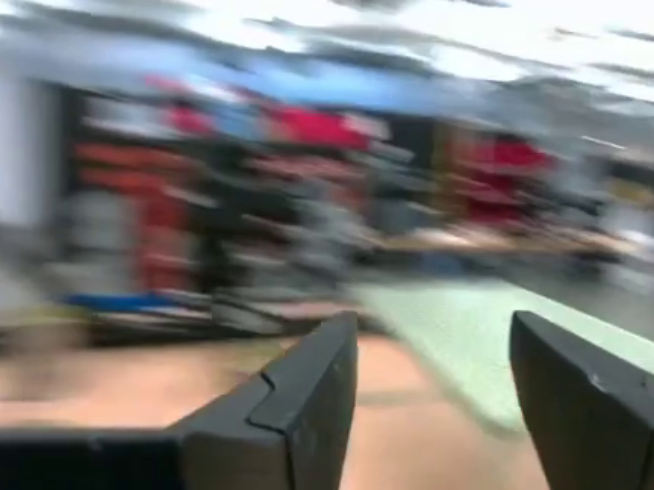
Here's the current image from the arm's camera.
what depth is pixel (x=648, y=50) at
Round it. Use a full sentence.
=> Pixel (x=648, y=50) sits 302 centimetres from the camera.
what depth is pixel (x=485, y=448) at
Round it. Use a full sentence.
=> Pixel (x=485, y=448) sits 46 centimetres from the camera.
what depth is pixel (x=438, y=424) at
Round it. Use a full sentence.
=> Pixel (x=438, y=424) sits 50 centimetres from the camera.
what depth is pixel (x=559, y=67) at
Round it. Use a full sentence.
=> Pixel (x=559, y=67) sits 308 centimetres from the camera.
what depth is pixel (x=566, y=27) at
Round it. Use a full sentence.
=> Pixel (x=566, y=27) sits 304 centimetres from the camera.
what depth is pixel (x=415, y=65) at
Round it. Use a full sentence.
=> Pixel (x=415, y=65) sits 312 centimetres from the camera.
